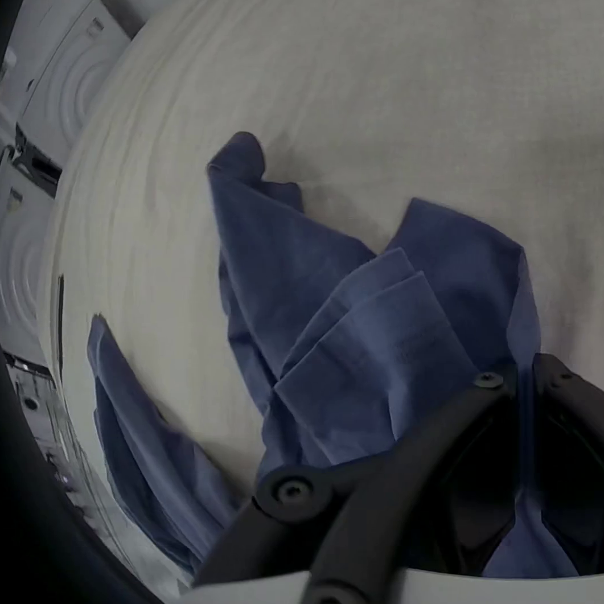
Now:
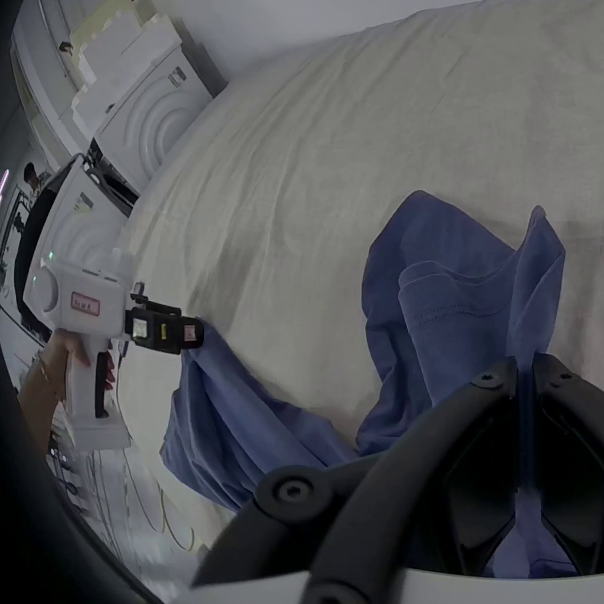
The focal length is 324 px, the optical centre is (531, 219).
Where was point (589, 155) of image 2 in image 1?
[570, 37]
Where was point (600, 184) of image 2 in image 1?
[592, 79]
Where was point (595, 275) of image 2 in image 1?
[591, 236]
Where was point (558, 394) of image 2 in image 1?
on the gripper
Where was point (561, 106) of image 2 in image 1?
out of view
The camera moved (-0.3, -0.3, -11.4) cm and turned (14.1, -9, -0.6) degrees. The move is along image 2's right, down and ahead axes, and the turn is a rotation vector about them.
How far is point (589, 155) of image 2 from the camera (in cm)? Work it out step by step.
Match in image 1: (570, 37)
Lens distortion: too large to triangulate
Estimated depth ≈ 30.4 cm
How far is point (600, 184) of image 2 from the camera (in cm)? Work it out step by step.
Match in image 1: (592, 79)
Lens distortion: too large to triangulate
Estimated depth ≈ 28.2 cm
